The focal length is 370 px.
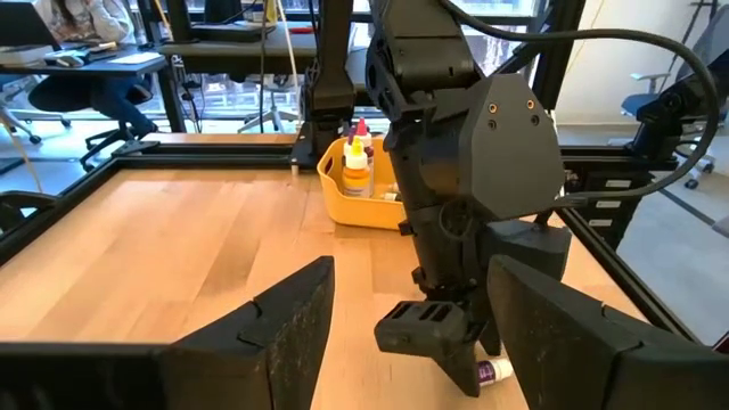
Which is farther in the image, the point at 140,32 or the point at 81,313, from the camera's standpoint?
the point at 140,32

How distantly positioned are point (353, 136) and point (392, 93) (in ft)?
0.784

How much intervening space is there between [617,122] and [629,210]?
2.886m

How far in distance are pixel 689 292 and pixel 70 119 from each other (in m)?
4.303

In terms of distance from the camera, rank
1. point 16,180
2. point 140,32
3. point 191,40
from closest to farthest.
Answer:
point 191,40
point 16,180
point 140,32

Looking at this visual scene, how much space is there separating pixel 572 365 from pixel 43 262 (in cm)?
54.7

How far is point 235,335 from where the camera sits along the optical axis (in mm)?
61

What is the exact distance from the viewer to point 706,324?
1397mm

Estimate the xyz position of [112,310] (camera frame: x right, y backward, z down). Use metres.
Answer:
(-0.258, -0.368, 0.103)

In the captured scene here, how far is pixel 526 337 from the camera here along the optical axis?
0.083m

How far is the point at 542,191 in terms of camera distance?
0.199 metres

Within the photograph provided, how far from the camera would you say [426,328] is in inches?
9.06

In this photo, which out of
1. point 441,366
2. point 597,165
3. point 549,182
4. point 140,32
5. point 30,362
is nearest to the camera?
point 30,362

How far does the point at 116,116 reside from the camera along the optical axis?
2.202 meters

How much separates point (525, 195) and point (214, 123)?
3030 mm

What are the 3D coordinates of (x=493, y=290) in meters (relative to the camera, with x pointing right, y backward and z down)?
(0.034, -0.101, 0.023)

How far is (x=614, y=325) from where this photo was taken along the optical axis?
0.210 feet

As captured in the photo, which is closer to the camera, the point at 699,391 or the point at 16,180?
the point at 699,391

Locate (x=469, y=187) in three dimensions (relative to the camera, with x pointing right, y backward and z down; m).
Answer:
(0.052, -0.189, -0.011)

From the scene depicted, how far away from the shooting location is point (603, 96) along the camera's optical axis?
2.912 metres

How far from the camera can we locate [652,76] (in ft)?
8.814

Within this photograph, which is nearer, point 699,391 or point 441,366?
point 699,391

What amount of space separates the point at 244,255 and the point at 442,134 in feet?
1.030
